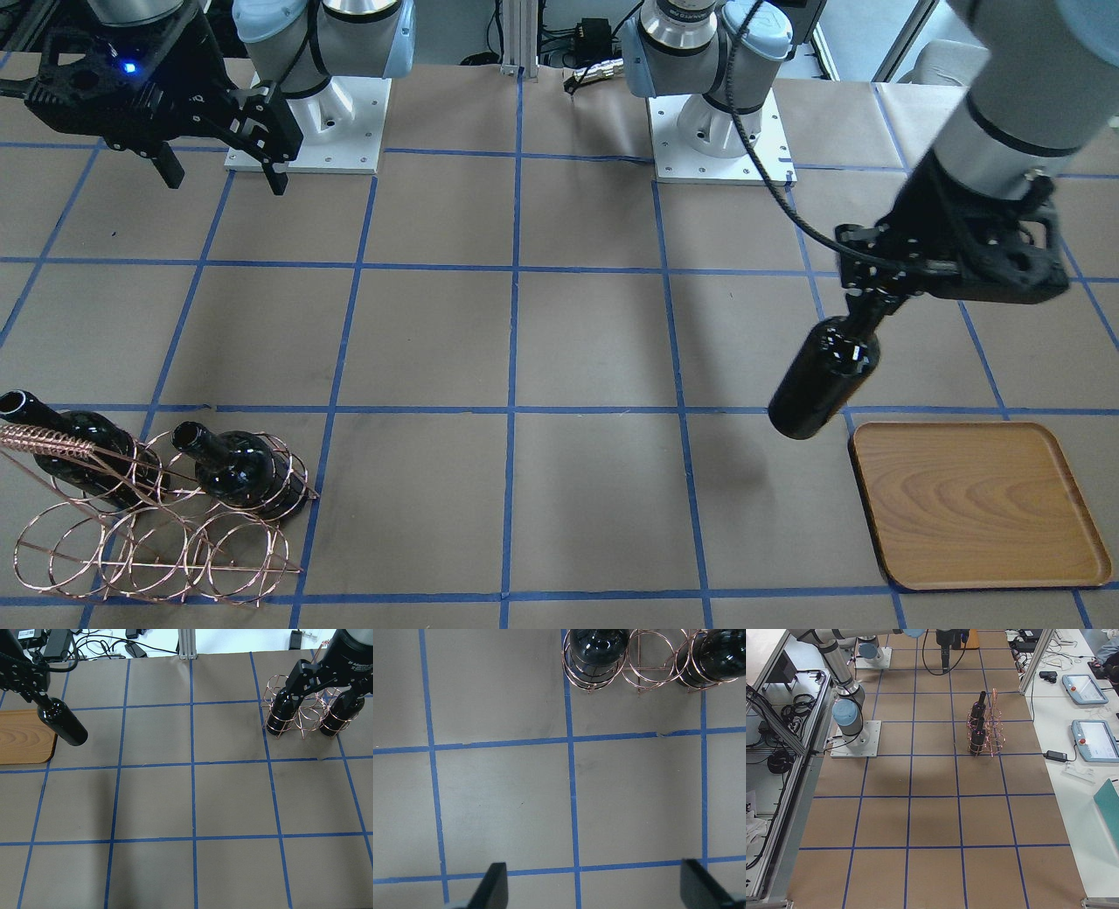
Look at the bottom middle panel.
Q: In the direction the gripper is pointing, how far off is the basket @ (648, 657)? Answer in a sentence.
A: The forward offset of the basket @ (648, 657) from the gripper's fingertips along the gripper's pointing direction is 351 millimetres.
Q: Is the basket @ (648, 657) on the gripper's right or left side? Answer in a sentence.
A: Measured against the claw, the basket @ (648, 657) lies right.
